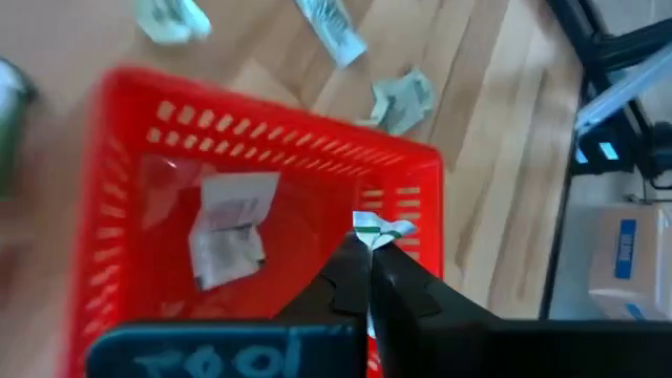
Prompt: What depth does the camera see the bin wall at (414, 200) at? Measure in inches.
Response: 7.3

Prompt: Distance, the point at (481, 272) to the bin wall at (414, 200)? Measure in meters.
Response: 0.144

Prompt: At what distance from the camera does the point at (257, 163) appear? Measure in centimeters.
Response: 16.4

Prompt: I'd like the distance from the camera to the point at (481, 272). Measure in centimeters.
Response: 28.6

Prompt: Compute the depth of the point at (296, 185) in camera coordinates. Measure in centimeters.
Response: 18.7

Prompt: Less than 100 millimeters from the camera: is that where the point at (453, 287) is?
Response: no

